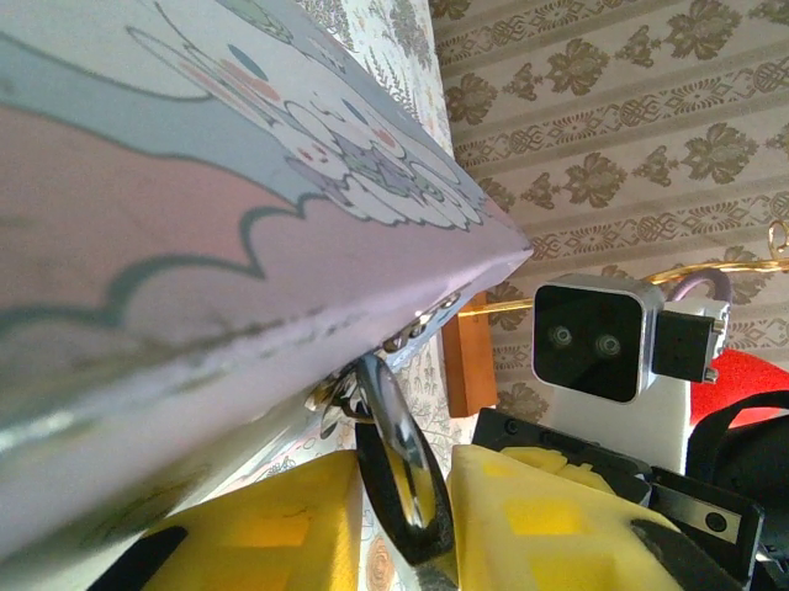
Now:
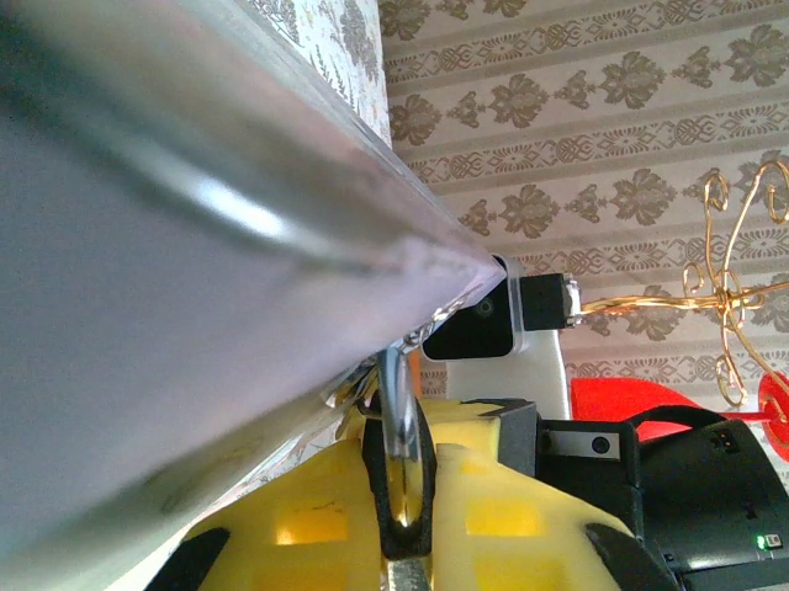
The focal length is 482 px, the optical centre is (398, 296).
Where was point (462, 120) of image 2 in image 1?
[519, 93]
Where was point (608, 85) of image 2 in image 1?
[674, 38]
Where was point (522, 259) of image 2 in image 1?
[589, 229]
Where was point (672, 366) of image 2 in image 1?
[760, 330]
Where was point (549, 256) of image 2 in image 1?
[618, 225]
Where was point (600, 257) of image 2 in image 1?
[674, 222]
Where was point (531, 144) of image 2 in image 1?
[593, 111]
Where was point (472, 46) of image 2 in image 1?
[525, 16]
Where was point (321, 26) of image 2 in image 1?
[372, 27]
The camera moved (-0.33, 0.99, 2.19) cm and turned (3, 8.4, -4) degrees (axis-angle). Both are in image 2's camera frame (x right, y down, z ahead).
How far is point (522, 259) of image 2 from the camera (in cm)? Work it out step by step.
In image 1: (589, 229)
Lens distortion: small
Without the rotation = (589, 229) rotated by (-3, -8.4, 4) degrees = (514, 267)
Parallax in x = 514 - 522 = -8 px, too small to triangulate
Estimated depth: about 61.5 cm
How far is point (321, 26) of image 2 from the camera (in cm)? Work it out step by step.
In image 1: (372, 27)
Lens distortion: small
Without the rotation = (372, 27) rotated by (-3, -8.4, 4) degrees = (320, 52)
Parallax in y = 52 - 26 = 26 px
Pixels from centre = 52 - 296 = -244 px
Depth = (focal length * move down - pixels from centre * move ahead) / parallax = (482 * 0.99 - (-244) * 2.19) / 26 = (477.18 - (-534.36)) / 26 = 1011.54 / 26 = 38.9 cm
